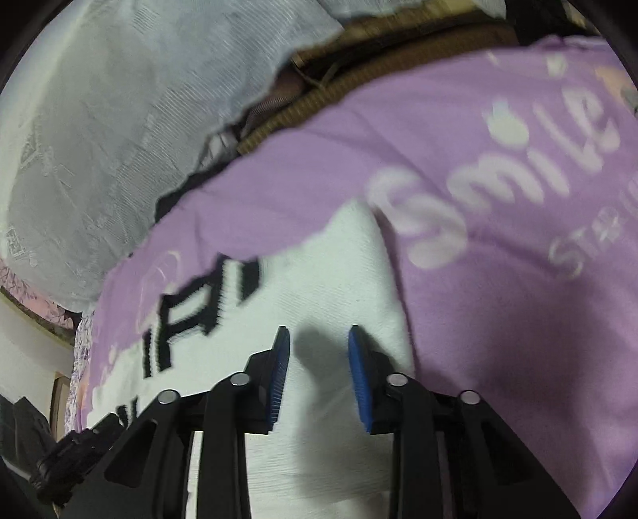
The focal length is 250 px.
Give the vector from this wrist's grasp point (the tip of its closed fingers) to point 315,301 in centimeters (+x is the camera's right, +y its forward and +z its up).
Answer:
(-0.4, 0.6, 2.0)

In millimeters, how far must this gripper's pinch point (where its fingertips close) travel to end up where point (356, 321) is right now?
24

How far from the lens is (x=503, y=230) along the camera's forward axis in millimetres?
94

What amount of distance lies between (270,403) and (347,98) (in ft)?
1.018

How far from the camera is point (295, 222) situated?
0.612ft

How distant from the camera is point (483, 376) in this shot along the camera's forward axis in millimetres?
76

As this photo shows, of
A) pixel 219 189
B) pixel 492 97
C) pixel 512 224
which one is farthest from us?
pixel 219 189

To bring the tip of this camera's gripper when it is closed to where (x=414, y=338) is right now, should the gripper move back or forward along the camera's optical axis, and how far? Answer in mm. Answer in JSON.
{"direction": "back", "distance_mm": 26}

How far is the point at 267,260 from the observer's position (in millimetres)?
182

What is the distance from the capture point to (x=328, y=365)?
0.110 m

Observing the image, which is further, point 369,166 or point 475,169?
point 369,166

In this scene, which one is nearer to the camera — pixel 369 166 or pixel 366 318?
pixel 366 318

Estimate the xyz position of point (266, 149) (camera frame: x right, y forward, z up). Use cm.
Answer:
(-6.4, 25.8, 14.3)

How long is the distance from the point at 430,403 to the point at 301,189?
176 millimetres

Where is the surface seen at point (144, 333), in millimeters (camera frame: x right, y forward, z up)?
(-244, 267, -85)

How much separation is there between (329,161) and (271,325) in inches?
5.09

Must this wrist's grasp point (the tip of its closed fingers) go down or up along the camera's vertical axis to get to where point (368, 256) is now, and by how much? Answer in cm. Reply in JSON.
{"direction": "up", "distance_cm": 4.4}

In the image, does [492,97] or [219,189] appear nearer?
[492,97]

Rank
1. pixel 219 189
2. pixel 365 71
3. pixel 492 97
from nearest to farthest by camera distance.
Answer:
pixel 492 97, pixel 219 189, pixel 365 71

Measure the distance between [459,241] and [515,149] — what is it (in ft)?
0.287

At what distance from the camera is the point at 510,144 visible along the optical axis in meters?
0.110

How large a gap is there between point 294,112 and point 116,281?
57.6 centimetres

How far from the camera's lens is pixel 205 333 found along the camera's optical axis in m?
0.188

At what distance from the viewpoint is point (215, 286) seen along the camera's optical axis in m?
0.209

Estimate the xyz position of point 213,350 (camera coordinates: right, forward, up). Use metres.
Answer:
(-0.080, 0.165, -0.059)

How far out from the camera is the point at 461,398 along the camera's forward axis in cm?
6.3

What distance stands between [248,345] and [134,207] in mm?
591
